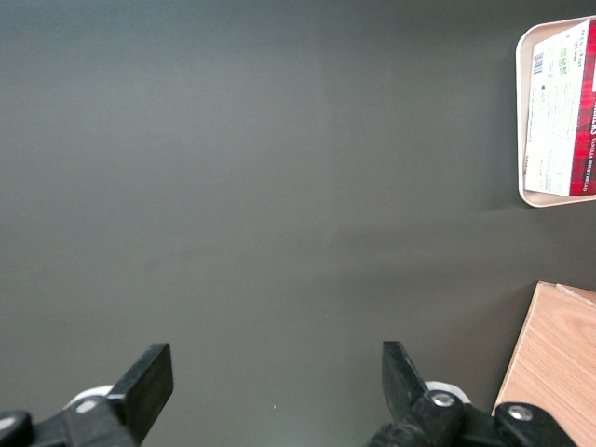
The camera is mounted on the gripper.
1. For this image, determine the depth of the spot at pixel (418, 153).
Estimated at 21.3 in.
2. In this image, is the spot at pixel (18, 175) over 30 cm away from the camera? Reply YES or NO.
YES
